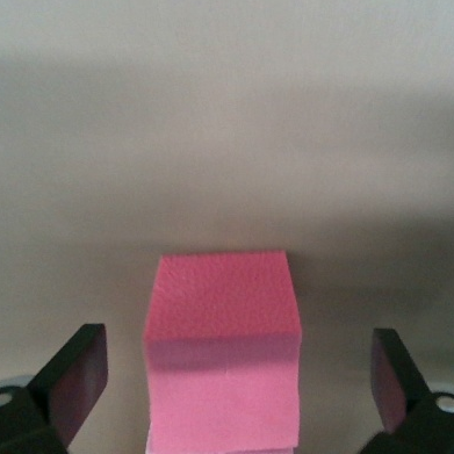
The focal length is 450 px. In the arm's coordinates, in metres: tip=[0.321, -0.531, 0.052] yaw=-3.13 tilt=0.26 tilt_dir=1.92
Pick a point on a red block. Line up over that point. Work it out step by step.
Red block: pixel (224, 355)
Where the gripper would land: (240, 350)
Offset right in the picture ~ -0.006 m
Offset up in the picture ~ 0.002 m
Picture right, in the arm's axes = (cos(yaw), sin(yaw)) = (cos(-3.13), sin(-3.13)) = (-1.000, -0.012)
Picture up, in the arm's axes = (-sin(yaw), cos(yaw)) = (0.012, -1.000)
Move = offset right * picture right + offset up * picture up = -0.006 * (-1.000, -0.012) + 0.002 * (0.012, -1.000) = (0.006, -0.002) m
Goal = tip + move = (0.321, -0.531) + (0.006, -0.002) = (0.327, -0.533) m
Length of the move = sqrt(0.006**2 + (-0.002)**2) = 0.006 m
Already lined up (within 0.02 m)? 0.006 < 0.02, so yes
